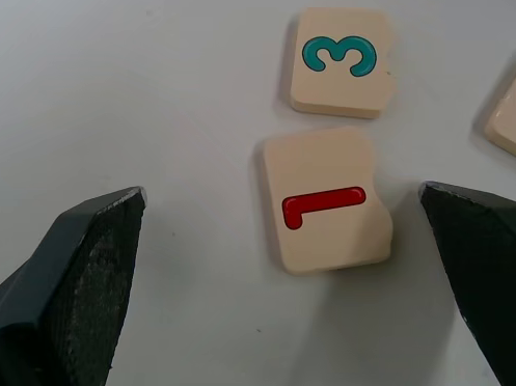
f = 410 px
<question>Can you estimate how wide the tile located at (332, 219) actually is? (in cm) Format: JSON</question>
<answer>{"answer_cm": 2.5}</answer>
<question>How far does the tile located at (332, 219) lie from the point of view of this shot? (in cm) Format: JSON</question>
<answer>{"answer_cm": 9.9}</answer>
